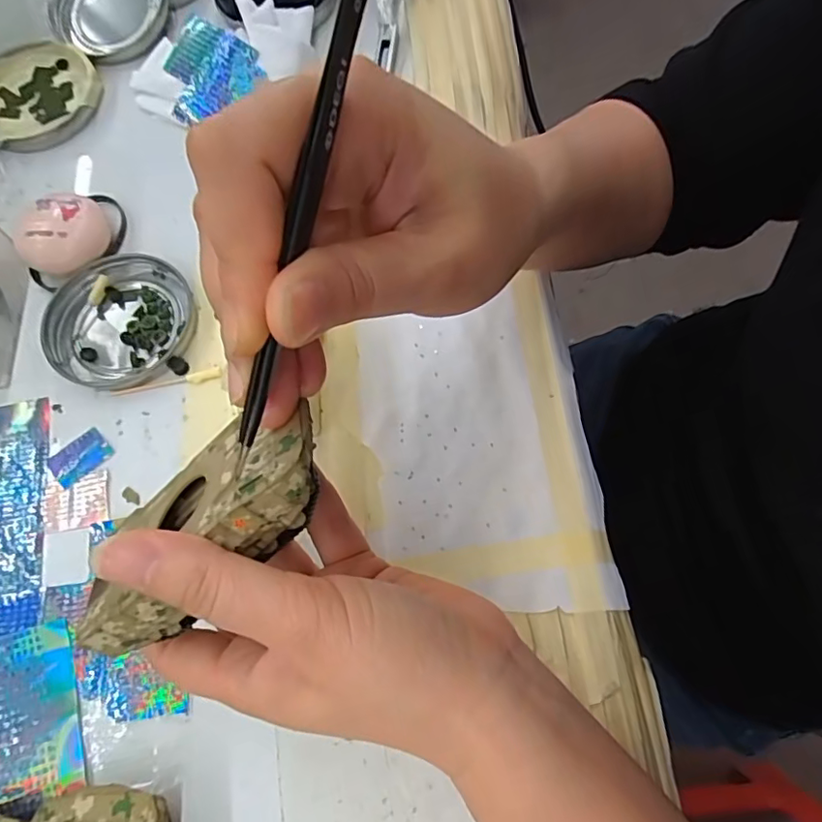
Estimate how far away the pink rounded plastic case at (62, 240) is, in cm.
29.9
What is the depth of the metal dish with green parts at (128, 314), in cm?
29.2
